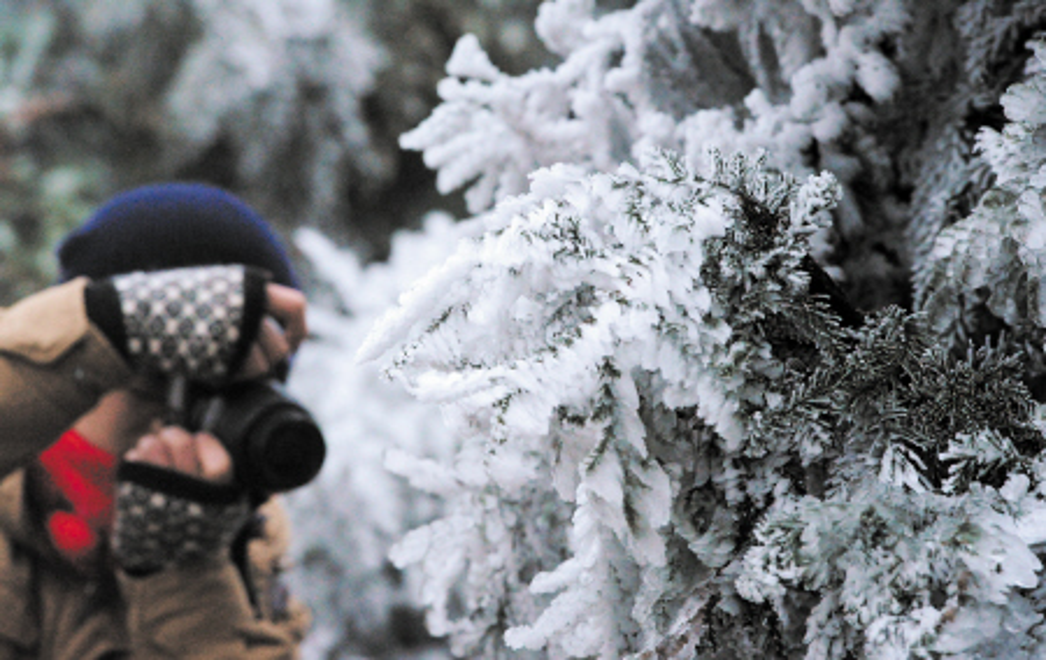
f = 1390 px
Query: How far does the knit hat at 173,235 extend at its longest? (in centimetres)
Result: around 19.8 centimetres
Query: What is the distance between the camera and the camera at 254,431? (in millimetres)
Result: around 1225 millimetres
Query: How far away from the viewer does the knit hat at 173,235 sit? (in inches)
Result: around 51.0 inches
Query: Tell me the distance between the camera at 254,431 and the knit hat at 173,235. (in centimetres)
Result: around 20.9 centimetres
